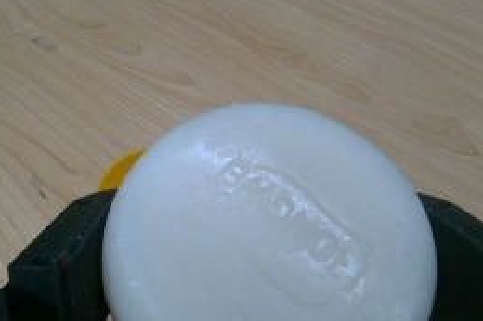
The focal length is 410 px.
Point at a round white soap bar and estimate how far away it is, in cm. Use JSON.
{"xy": [270, 251], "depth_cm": 7.1}
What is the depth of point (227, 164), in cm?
7.7
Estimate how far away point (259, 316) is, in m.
0.068
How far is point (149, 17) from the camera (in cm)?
29.9
